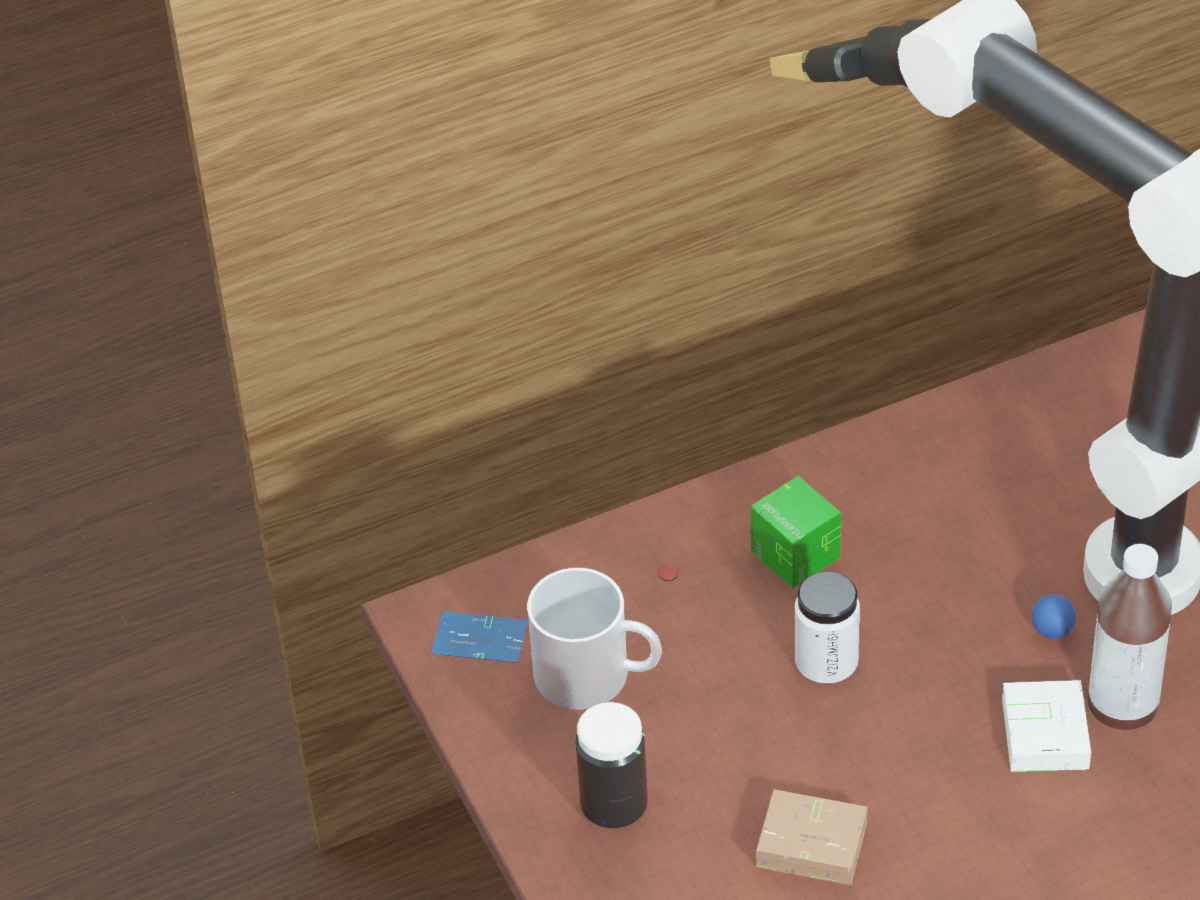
Depth reading at the card at (x=479, y=637)?
[1] 12.09 m
[2] 7.76 m
[3] 4.98 m
[4] 3.20 m
Answer:
4
Depth reading at point (x=223, y=122)?
[1] 1.91 m
[2] 3.15 m
[3] 1.15 m
Answer:
2
Depth reading at the box at (x=811, y=837)?
[1] 9.29 m
[2] 2.98 m
[3] 1.69 m
[4] 5.26 m
Answer:
2
Depth reading at the jar at (x=827, y=627)?
[1] 7.94 m
[2] 3.08 m
[3] 12.75 m
[4] 4.94 m
Answer:
2
Depth reading at point (x=56, y=167)?
[1] 4.88 m
[2] 10.22 m
[3] 14.80 m
[4] 7.06 m
Answer:
1
Depth reading at point (x=758, y=556)?
[1] 6.75 m
[2] 3.25 m
Answer:
2
the depth at point (x=834, y=531)?
[1] 5.84 m
[2] 3.21 m
Answer:
2
